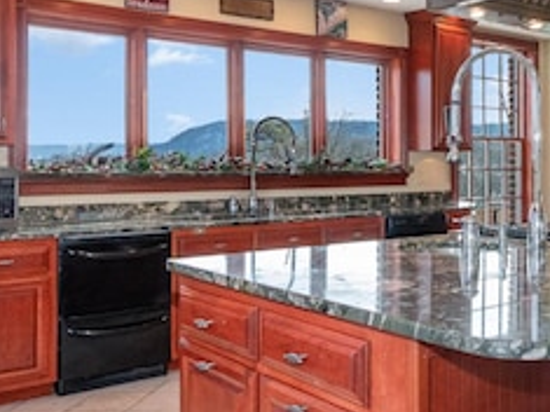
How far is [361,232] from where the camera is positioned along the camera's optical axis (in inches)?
198

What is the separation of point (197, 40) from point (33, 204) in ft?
4.90

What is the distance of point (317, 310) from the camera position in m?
1.57

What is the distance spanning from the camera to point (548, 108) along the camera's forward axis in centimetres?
619

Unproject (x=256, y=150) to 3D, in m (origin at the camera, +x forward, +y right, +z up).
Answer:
(5.19, -0.10, 0.39)

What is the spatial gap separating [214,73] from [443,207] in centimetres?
209

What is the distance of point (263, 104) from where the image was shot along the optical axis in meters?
5.32

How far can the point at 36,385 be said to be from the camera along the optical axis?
4.11m

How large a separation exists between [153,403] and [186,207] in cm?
145

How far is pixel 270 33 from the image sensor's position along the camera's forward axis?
17.2ft

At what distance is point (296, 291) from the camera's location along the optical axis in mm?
1643

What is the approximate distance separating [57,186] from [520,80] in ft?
13.7

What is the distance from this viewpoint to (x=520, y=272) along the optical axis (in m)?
1.91

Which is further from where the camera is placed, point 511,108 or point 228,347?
point 511,108

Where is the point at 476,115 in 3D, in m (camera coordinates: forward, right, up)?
(6.10, 1.78, 0.80)

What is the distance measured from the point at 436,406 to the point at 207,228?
125 inches

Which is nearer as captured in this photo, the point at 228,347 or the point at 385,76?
the point at 228,347

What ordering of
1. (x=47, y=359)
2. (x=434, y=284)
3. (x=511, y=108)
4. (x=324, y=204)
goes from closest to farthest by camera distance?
(x=434, y=284), (x=47, y=359), (x=324, y=204), (x=511, y=108)

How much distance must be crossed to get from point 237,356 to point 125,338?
249 centimetres

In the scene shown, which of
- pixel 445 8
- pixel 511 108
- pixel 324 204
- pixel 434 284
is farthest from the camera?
pixel 511 108

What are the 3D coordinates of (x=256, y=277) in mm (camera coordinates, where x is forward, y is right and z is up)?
(1883, -35, -181)

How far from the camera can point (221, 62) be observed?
5.17 m

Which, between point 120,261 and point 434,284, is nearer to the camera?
point 434,284
